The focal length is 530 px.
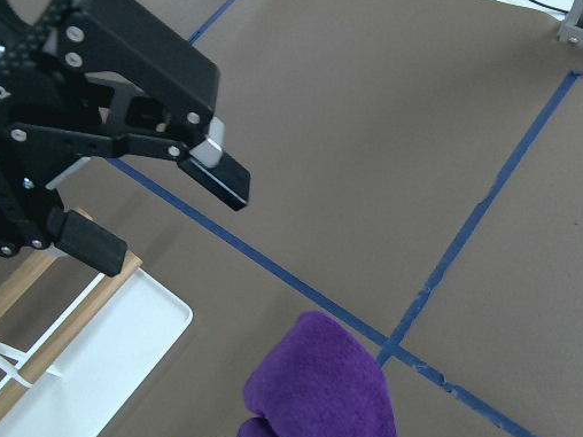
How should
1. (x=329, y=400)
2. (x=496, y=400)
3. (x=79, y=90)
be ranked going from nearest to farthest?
(x=329, y=400) < (x=79, y=90) < (x=496, y=400)

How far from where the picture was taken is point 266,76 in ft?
2.030

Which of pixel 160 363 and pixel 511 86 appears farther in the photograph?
pixel 511 86

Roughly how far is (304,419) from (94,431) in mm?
341

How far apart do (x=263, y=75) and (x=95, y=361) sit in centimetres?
36.2

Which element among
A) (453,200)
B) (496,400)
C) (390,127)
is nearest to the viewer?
(496,400)

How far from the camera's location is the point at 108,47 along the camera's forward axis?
0.658 ft

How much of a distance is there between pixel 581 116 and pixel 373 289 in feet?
0.889

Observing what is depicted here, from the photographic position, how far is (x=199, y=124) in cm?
23.0

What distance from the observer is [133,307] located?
503 millimetres

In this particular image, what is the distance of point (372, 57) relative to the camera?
1.997ft

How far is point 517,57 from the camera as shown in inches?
22.81

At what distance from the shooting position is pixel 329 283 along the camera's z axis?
488mm

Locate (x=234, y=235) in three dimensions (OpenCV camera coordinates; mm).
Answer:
(-57, 17, 525)

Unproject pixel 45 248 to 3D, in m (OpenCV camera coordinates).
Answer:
(-0.129, 0.016, 0.271)

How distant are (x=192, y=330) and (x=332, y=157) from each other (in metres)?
0.224

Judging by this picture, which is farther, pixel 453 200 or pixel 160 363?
pixel 453 200

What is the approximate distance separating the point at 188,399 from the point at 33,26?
34.7cm

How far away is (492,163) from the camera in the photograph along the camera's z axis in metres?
0.524

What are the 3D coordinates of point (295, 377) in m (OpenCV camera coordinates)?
(0.001, 0.060, 0.197)

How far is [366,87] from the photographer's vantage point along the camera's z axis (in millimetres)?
589

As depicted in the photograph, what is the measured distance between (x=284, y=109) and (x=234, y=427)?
33.6cm

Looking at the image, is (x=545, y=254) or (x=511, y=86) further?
(x=511, y=86)
